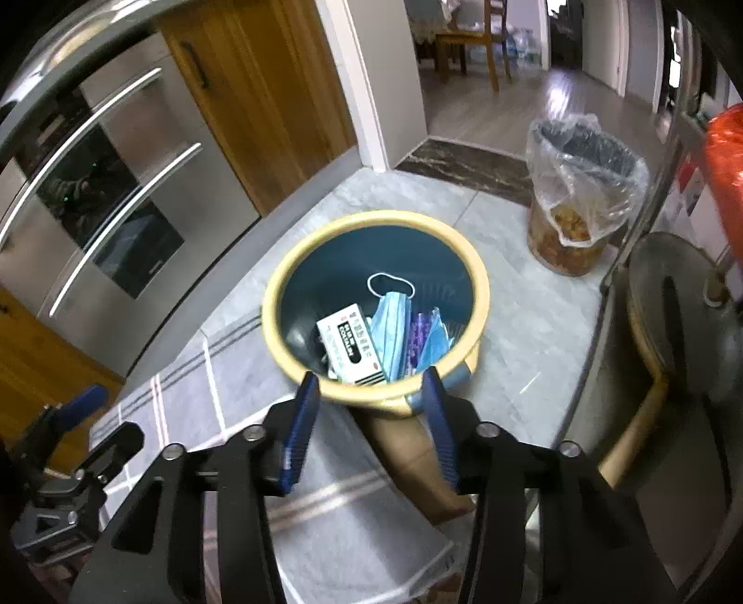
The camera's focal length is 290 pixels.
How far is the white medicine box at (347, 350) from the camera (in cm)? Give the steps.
True size ≈ 7.1 cm
Edge pixels: (327, 357), (372, 342)
Size in the image = sqrt((372 - 327)^2 + (357 - 342)^2) = 47 px
Depth = focal length * true size / size in the image = 290 * 7.1 / 47 = 43.8 cm
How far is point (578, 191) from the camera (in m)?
0.35
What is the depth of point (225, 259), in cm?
69.4
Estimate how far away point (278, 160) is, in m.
0.68
